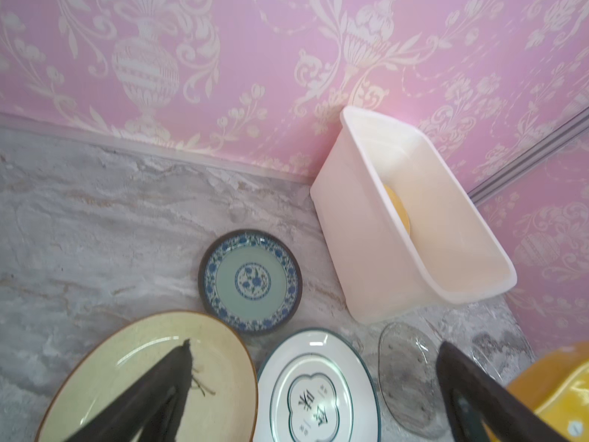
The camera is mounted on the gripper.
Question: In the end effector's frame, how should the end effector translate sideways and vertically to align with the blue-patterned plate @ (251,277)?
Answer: 3.6 inches left, then 6.4 inches down

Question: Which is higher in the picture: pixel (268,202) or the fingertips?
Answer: pixel (268,202)

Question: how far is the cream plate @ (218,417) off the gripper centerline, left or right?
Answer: 4.0 inches left

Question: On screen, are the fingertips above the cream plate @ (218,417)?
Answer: yes

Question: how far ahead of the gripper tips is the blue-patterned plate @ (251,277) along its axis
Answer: 9.4 inches

